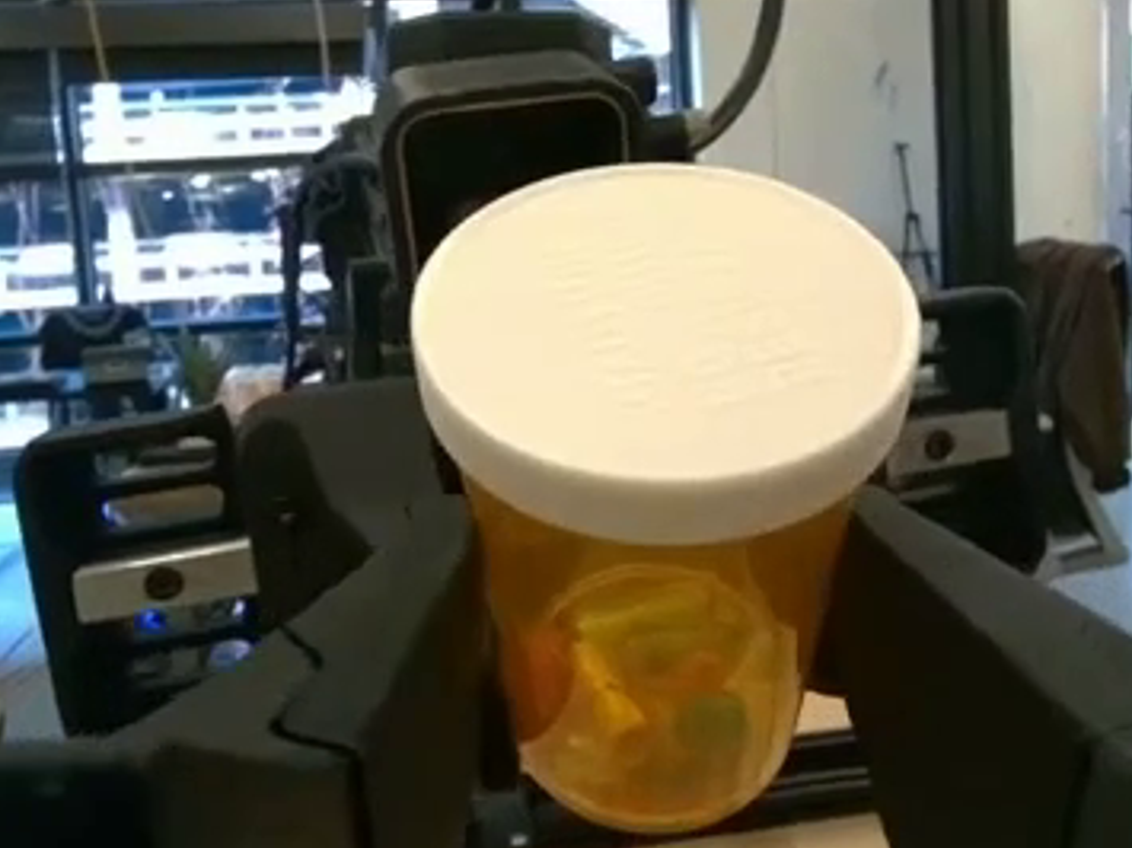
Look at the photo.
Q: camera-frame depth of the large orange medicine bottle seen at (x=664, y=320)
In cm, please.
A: 8.4 centimetres
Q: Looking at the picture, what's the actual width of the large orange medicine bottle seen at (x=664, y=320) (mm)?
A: 36 millimetres
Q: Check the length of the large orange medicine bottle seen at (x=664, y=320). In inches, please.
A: 2.4 inches
